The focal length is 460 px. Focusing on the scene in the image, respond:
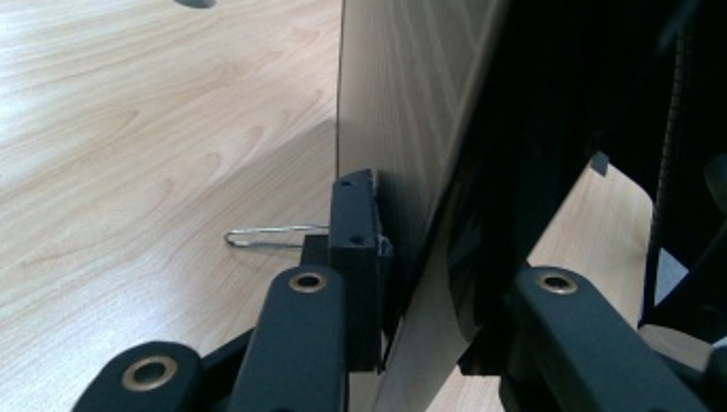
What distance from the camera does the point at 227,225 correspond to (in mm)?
303

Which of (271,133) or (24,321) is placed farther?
(271,133)

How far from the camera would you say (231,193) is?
320 millimetres

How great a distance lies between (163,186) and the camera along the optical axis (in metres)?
0.30

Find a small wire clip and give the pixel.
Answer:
(261, 238)

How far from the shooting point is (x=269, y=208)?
1.068ft

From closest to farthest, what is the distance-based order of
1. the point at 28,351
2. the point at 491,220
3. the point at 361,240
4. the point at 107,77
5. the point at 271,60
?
the point at 491,220
the point at 361,240
the point at 28,351
the point at 107,77
the point at 271,60

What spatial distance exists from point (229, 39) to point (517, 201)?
1.372ft

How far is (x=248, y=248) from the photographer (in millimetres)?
299

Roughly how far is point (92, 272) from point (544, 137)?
26.4 centimetres

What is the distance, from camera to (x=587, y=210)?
48.6 centimetres

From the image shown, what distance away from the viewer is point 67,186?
0.28 meters

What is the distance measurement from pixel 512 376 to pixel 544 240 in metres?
0.37

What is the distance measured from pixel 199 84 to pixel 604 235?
40.9 centimetres

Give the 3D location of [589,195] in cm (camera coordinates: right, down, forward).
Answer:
(24.5, -1.2, 50.5)

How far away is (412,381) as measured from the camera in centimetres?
9.5

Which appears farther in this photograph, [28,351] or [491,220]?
[28,351]

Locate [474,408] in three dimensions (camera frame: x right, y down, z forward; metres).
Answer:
(0.071, 0.129, 0.295)
